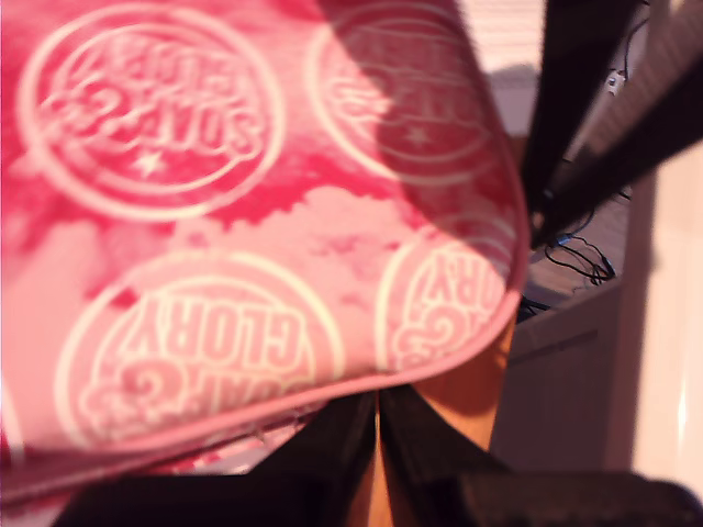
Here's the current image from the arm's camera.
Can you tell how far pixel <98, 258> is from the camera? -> 0.108m
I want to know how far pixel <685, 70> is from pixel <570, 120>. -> 0.023m
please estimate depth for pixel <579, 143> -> 0.116m
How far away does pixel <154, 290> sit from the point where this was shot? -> 0.106m
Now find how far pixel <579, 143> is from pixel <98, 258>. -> 0.111m
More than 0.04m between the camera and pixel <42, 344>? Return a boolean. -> true
